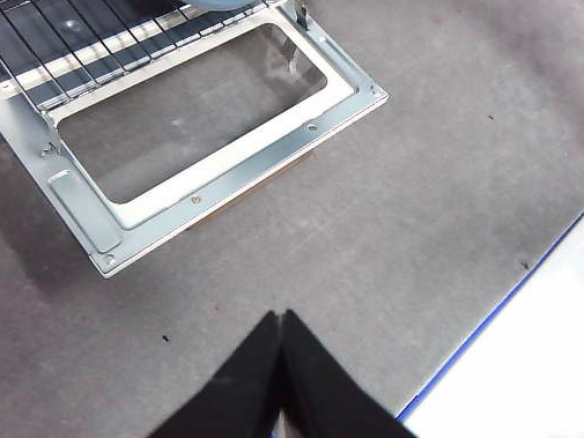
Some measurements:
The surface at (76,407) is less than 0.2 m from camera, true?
no
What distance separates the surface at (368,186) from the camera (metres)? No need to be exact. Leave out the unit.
0.49
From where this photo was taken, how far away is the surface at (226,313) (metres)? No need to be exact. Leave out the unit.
0.41
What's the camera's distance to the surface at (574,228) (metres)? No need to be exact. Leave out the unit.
0.51
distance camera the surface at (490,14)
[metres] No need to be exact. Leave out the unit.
0.63
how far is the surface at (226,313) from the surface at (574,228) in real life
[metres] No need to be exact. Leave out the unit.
0.35
